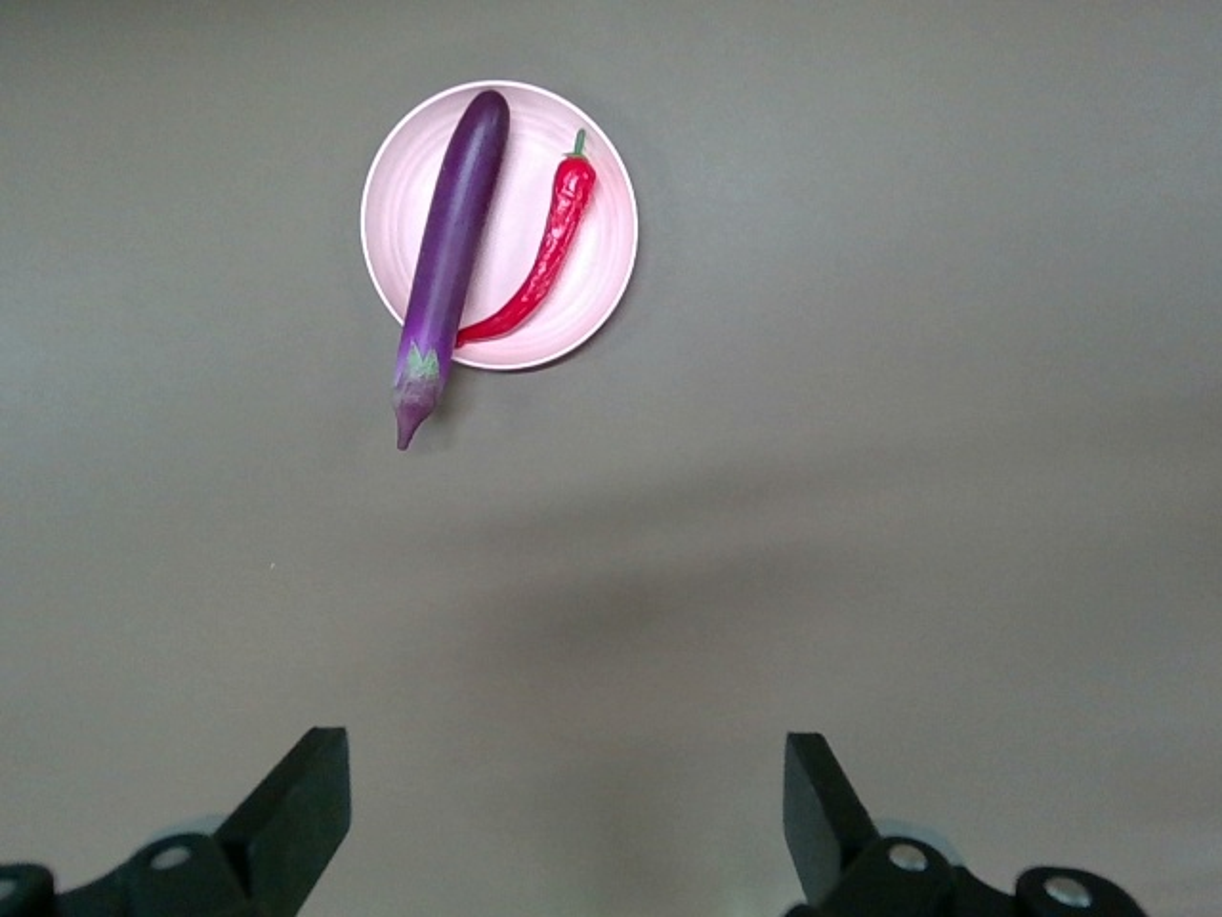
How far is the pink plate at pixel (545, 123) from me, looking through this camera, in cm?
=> 52.0 cm
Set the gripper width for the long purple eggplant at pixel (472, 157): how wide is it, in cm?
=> 3.7 cm
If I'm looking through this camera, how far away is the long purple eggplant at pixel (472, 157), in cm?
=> 49.2 cm
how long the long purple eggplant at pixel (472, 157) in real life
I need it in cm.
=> 25.2 cm
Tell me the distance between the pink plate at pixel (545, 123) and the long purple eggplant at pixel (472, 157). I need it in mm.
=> 64 mm
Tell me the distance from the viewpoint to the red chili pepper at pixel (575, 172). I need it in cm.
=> 51.4 cm
